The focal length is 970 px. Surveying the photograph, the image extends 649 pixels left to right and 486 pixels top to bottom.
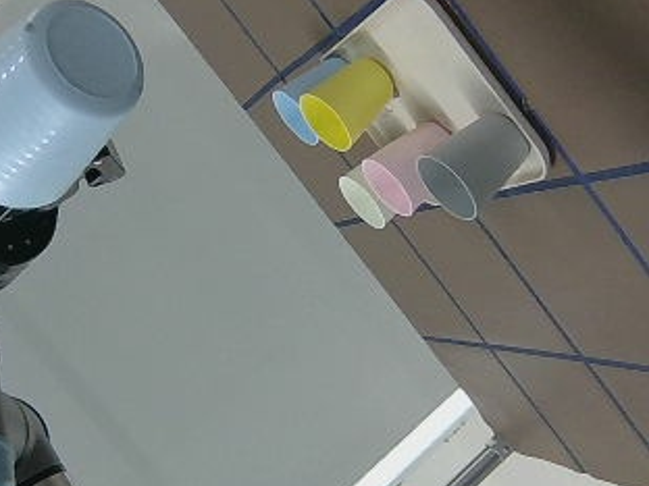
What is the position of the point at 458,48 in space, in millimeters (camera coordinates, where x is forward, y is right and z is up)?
(896, 122, 178)

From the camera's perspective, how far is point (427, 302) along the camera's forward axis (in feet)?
4.79

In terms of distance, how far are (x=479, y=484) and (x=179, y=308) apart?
1250mm

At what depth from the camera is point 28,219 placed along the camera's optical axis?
1.932 feet

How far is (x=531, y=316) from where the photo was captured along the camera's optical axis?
1.19m

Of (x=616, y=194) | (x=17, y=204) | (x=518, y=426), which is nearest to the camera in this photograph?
(x=17, y=204)

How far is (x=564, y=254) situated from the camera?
3.332 feet

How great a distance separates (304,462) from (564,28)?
2176mm

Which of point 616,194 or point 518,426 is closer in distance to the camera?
point 616,194

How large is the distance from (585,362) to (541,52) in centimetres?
47.5

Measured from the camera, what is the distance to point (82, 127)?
0.48m

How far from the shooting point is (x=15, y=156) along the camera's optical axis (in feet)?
1.63

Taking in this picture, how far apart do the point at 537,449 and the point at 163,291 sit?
4.563 ft

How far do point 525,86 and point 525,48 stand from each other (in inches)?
1.79

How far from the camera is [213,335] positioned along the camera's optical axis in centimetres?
270.4

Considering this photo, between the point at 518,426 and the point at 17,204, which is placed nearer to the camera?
the point at 17,204

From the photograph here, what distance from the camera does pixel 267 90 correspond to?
1.39m

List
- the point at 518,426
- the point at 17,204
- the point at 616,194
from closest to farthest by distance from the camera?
the point at 17,204
the point at 616,194
the point at 518,426

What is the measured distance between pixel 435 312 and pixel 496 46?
26.64 inches

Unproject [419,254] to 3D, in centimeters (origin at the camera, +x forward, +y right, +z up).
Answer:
(135.7, 13.1, -1.6)

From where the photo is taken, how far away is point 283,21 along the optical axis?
3.857 feet

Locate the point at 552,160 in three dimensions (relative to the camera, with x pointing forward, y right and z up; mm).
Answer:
(907, 209, 76)
